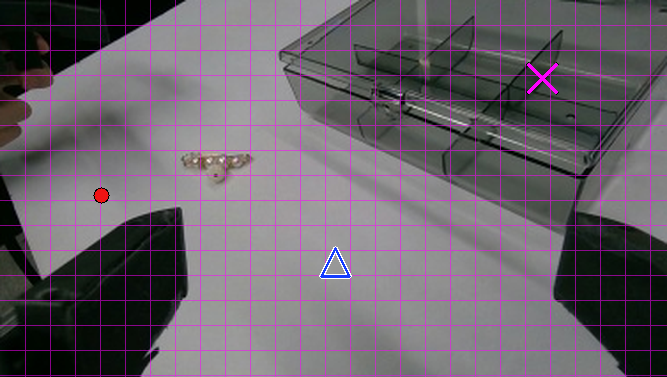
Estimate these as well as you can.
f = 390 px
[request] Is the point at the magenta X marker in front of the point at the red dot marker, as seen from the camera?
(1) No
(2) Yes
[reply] (2) Yes
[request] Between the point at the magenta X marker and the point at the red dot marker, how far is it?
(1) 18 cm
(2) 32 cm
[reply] (2) 32 cm
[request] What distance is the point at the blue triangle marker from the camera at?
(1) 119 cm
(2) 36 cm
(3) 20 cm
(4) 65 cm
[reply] (3) 20 cm
